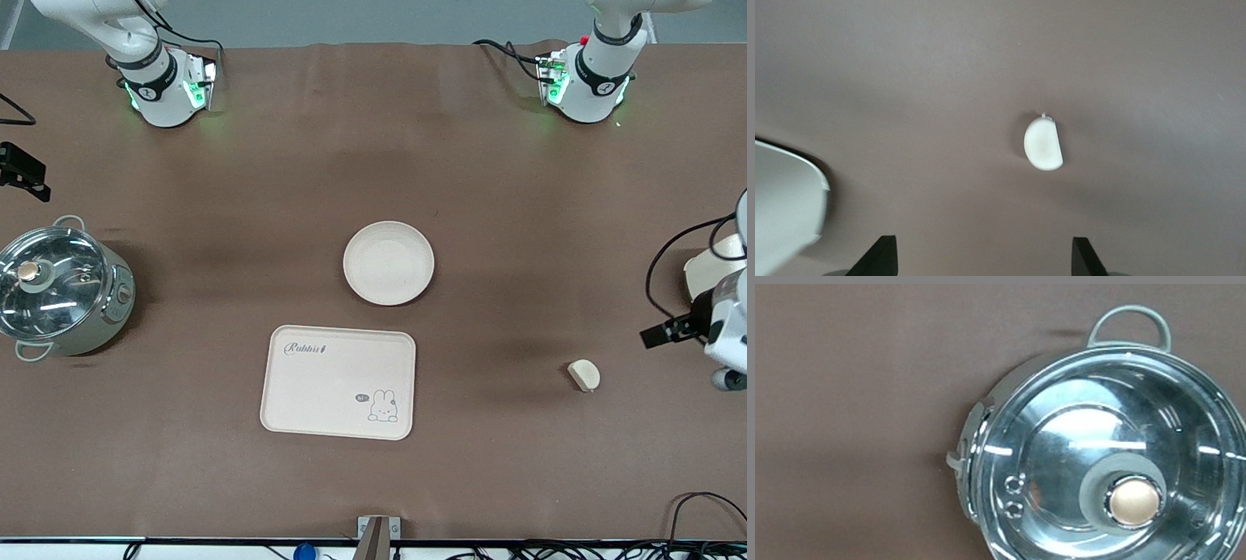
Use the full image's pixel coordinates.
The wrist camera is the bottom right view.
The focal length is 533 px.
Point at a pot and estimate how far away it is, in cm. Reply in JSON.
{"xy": [1112, 491], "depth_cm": 41.0}
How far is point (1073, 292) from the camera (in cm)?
56.3
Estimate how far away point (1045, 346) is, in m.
0.572
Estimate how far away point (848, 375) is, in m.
0.584
